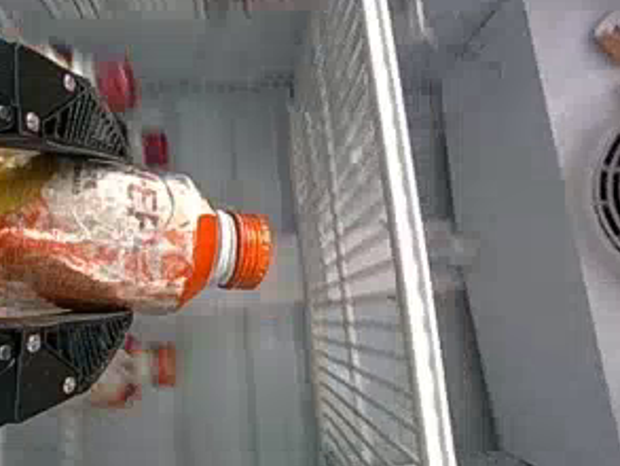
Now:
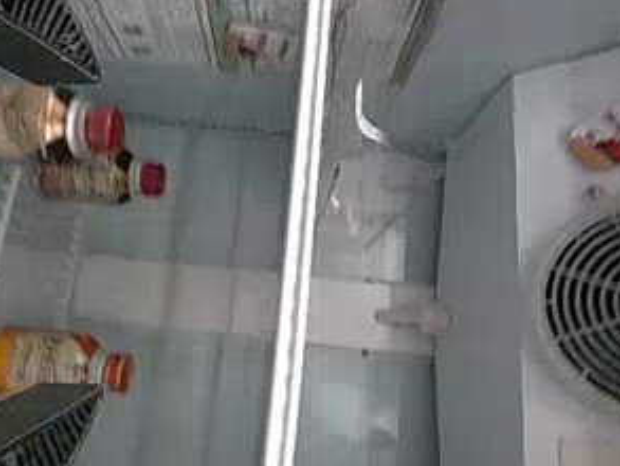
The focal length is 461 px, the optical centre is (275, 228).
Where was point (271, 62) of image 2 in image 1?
[268, 1]
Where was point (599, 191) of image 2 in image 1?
out of view
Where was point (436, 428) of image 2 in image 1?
[479, 357]
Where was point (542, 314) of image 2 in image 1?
[599, 217]
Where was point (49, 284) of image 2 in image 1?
hidden
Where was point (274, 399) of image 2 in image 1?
[409, 342]
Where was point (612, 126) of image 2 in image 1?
out of view
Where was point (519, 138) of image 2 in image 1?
[540, 45]
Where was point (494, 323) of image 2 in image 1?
[539, 238]
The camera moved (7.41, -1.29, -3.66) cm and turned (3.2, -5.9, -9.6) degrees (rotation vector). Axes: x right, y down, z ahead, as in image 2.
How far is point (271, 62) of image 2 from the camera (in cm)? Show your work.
In image 1: (268, 1)
Lens distortion: small
Without the rotation = (268, 1) rotated by (-3.2, 5.9, 9.6) degrees = (350, 36)
Disparity in x = 350 - 271 = 79 px
Pixels from centre = 350 - 275 = 75 px
Depth = (focal length * move right - pixels from centre * move ahead) / disparity = (461 * 7.41 - 75 * (-3.66)) / 79 = (3416.01 - (-274.5)) / 79 = 3690.51 / 79 = 46.7 cm
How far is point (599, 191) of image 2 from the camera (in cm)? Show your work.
In image 1: out of view, so can't triangulate
Estimated depth ~ 37.9 cm
